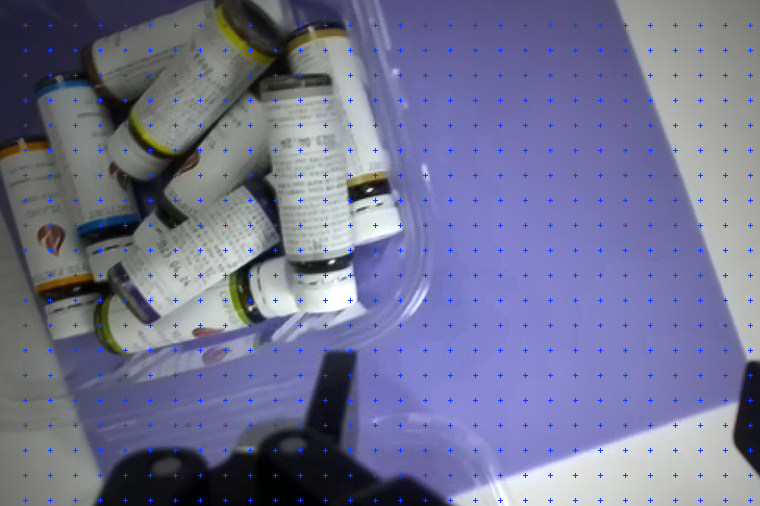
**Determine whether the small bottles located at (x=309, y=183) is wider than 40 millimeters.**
no

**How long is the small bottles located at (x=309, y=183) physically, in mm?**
close to 82 millimeters

